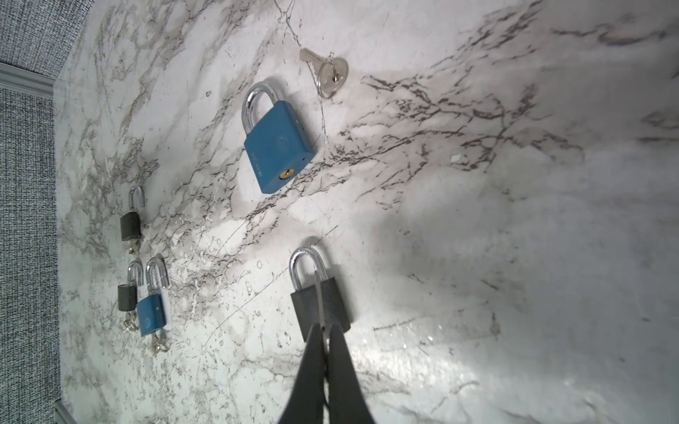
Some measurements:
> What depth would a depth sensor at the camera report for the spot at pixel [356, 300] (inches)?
5.3
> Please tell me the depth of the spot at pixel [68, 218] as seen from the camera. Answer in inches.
20.0
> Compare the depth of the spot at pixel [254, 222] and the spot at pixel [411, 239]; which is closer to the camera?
spot at pixel [411, 239]
